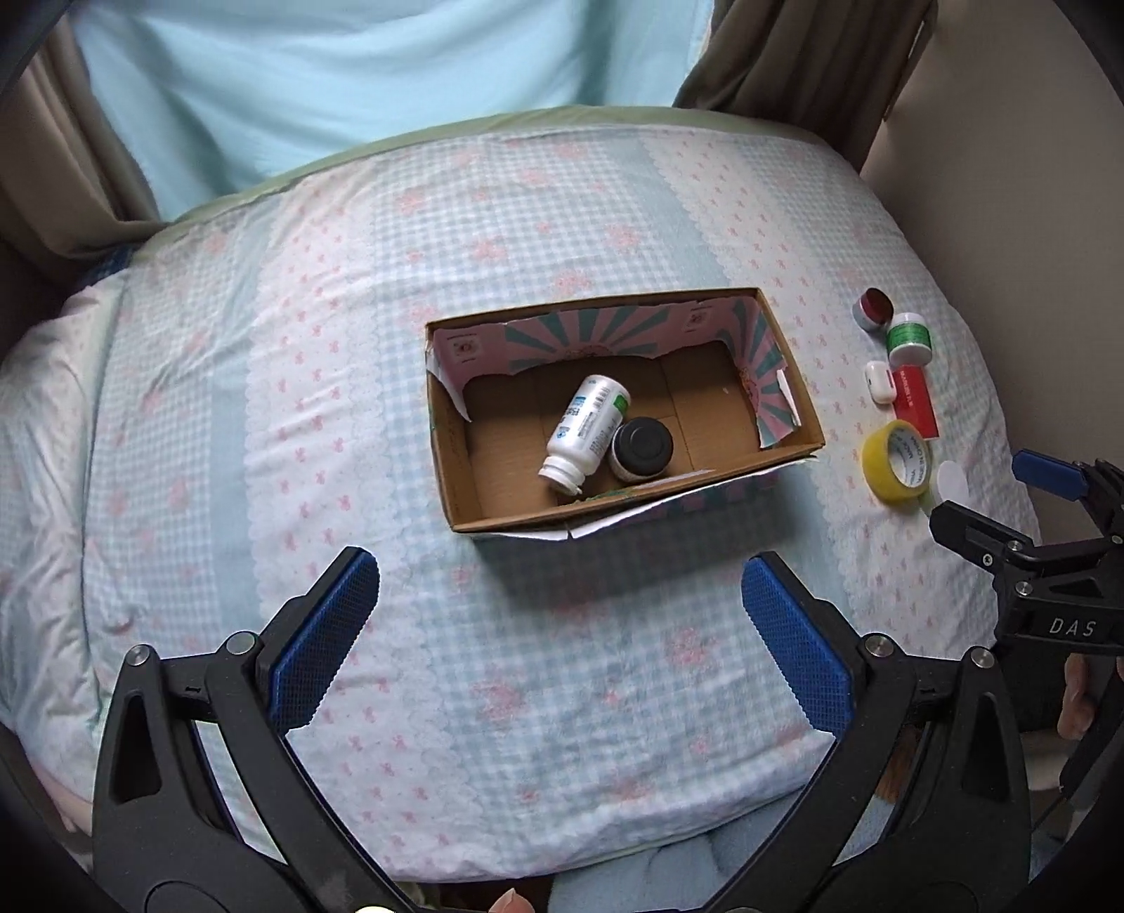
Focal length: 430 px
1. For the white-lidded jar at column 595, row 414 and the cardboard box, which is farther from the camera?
The cardboard box
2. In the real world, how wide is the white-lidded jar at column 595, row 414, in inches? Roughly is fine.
About 2 inches
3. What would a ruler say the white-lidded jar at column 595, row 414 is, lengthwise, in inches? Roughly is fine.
About 4 inches
